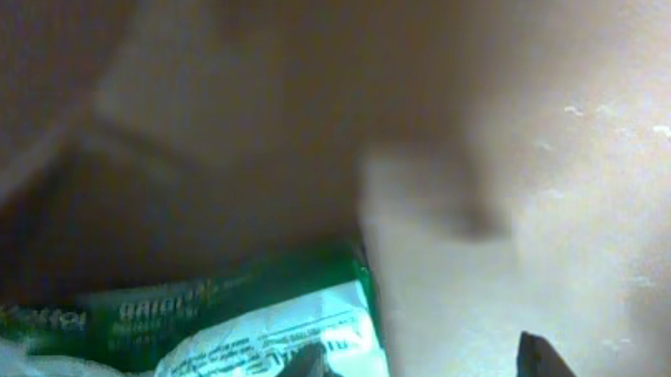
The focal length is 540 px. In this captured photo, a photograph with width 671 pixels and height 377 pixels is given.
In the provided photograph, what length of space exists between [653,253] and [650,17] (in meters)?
0.050

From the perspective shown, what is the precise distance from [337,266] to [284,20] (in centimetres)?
5.4

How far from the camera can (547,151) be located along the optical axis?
0.110 m

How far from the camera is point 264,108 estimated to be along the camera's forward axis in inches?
4.72

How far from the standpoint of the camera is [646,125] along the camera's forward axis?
0.106m

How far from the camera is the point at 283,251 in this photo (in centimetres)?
12.6

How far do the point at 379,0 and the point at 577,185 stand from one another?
57 mm

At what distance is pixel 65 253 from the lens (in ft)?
0.445

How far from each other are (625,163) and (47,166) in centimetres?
13.0

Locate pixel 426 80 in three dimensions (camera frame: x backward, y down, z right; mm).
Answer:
(-112, -23, 19)

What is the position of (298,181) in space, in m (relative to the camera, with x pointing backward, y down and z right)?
(-0.122, -0.002, -0.008)

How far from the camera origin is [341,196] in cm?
12.1

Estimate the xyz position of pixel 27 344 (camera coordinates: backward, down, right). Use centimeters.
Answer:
(-12.8, 3.4, -6.7)

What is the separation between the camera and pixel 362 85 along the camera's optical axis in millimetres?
115

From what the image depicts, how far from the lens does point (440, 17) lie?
0.358 feet

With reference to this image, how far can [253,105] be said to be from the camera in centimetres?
12.0

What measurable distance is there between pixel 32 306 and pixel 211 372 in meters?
0.049

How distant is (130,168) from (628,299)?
11.6 centimetres

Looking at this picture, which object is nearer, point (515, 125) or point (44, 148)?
point (515, 125)
